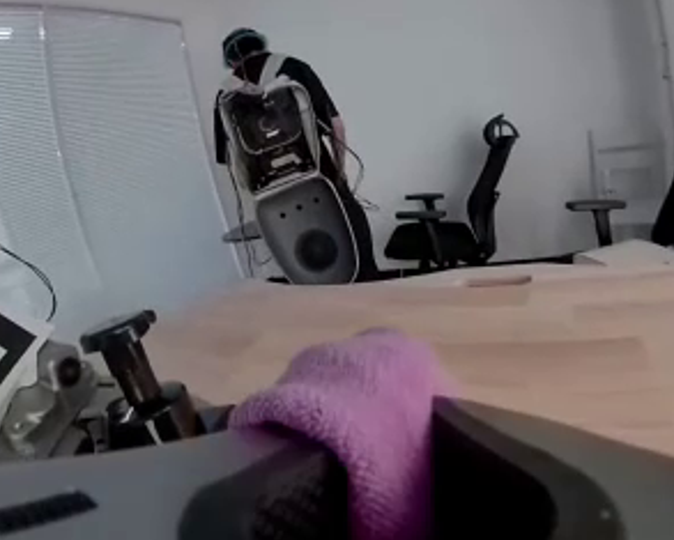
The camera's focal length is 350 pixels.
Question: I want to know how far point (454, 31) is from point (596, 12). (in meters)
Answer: The straight-line distance between point (454, 31) and point (596, 12) is 0.83 m.

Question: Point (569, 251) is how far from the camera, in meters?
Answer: Looking through the camera, point (569, 251) is about 1.79 m away.

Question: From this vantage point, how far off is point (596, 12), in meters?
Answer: From the viewpoint of this photo, point (596, 12) is 1.21 m away.

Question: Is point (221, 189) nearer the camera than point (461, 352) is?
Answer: No.

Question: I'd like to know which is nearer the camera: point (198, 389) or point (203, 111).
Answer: Between point (198, 389) and point (203, 111), the one more in the foreground is point (198, 389).

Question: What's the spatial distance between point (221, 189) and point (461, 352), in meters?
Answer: The real-world distance between point (221, 189) and point (461, 352) is approximately 2.66 m.

